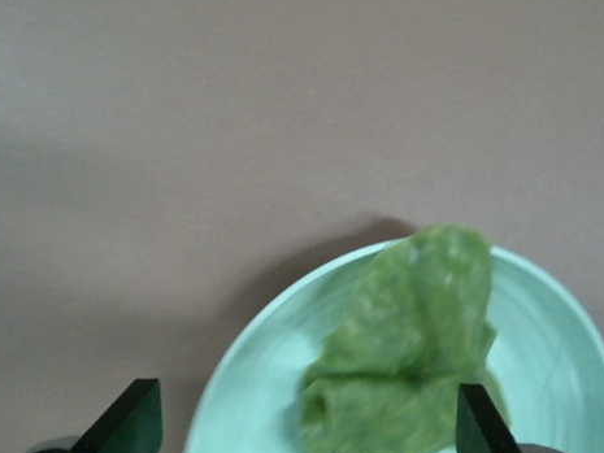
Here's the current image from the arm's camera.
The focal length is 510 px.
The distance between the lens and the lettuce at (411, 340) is 8 inches.
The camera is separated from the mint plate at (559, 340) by 8 inches.
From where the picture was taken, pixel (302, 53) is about 9 inches away.
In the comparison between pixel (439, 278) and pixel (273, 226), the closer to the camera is pixel (439, 278).
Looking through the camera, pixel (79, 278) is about 8 inches away.
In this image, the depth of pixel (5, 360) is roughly 8 inches.
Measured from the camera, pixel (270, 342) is 8 inches away.
